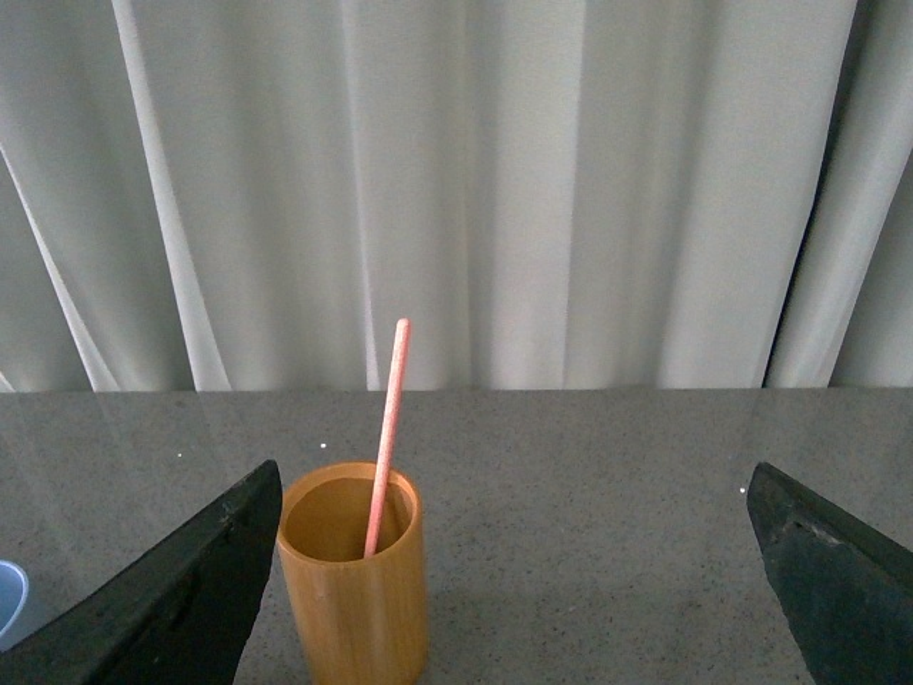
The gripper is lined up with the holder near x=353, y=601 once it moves 62 millimetres to the left and 190 millimetres down.
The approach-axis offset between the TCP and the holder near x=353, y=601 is 112 millimetres.
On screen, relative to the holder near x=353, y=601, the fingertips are higher.
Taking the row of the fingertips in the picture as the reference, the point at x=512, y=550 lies below it.
